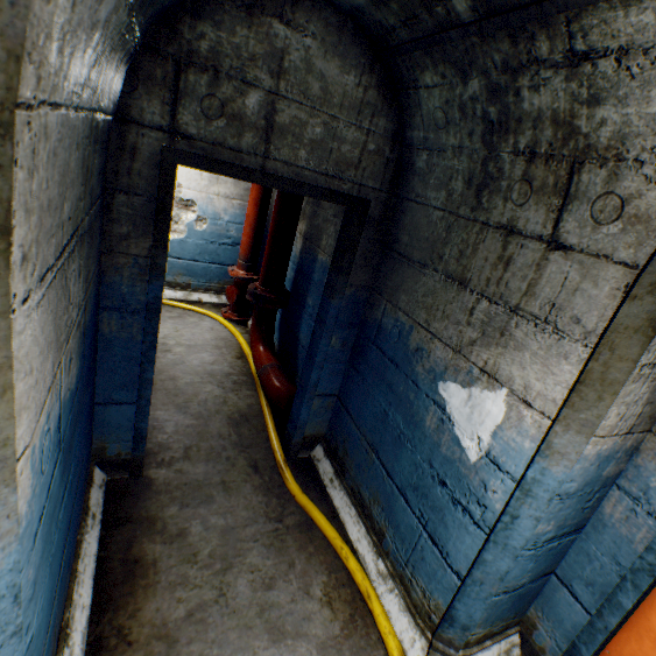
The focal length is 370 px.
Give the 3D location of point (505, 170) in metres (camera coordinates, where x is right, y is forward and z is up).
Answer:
(0.82, 1.68, 0.73)

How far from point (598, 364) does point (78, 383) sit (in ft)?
6.61

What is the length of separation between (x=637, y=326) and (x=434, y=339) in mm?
973

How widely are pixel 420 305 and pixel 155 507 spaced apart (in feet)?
7.10

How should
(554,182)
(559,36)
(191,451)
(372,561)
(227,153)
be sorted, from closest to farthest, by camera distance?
(559,36) < (554,182) < (227,153) < (372,561) < (191,451)

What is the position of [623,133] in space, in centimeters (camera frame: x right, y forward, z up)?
(99, 120, 65)

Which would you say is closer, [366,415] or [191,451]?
[366,415]

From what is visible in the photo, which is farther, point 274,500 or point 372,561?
point 274,500

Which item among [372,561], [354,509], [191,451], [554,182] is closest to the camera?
[554,182]

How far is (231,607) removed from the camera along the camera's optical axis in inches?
83.0

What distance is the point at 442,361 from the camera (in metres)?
2.08

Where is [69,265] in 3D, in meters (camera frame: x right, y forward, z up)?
(-0.74, 1.07, 0.18)

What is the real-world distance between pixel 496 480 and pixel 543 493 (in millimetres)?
193

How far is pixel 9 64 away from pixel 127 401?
2.30 m

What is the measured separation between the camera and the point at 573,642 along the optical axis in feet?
6.35

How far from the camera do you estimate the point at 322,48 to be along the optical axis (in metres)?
1.93

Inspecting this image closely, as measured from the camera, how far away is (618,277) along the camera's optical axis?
4.32 feet

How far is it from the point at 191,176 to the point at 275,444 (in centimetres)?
373

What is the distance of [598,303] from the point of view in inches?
54.2

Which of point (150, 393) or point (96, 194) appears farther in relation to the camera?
point (150, 393)

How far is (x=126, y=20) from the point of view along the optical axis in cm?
109

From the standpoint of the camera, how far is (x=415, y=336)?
229 centimetres

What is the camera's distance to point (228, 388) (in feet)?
12.8
